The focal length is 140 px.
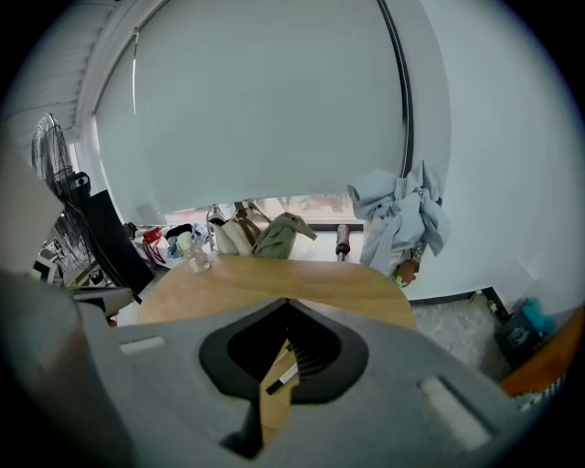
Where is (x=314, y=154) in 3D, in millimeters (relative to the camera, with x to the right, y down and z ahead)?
(110, -352, 571)

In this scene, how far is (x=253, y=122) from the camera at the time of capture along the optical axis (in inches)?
20.57

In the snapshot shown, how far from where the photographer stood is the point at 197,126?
54.8 cm

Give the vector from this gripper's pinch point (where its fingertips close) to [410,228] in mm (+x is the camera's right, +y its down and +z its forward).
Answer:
(329, -60, 194)

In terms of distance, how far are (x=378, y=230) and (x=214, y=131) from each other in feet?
2.806

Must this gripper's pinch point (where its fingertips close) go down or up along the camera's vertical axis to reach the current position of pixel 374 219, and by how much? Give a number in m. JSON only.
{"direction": "up", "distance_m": 0.094}

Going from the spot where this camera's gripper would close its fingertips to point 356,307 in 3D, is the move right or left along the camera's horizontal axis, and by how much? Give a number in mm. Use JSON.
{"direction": "right", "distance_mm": 188}

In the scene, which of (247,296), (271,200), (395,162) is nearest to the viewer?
(247,296)

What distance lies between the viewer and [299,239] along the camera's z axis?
2.538 feet

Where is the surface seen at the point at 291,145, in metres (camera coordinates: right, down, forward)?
(0.003, -0.389, 0.566)

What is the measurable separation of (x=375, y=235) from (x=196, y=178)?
96.4 centimetres

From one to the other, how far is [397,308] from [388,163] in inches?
23.70

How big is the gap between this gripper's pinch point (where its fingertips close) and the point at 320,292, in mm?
335

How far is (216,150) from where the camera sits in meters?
0.614

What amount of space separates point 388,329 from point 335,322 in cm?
3.0

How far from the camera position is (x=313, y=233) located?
0.662m

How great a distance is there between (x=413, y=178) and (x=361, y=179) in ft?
0.609

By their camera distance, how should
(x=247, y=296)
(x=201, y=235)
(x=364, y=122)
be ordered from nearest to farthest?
(x=247, y=296) < (x=364, y=122) < (x=201, y=235)

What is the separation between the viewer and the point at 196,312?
1.192 feet

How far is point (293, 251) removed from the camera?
2.255 feet

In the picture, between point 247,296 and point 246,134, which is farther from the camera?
point 246,134

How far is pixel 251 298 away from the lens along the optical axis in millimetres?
405

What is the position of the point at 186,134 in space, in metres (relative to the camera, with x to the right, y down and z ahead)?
(-0.595, -0.553, 0.575)

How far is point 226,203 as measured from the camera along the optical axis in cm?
78.8

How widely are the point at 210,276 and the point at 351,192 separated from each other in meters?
0.652

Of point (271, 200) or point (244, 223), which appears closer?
point (244, 223)

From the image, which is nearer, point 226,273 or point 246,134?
point 226,273
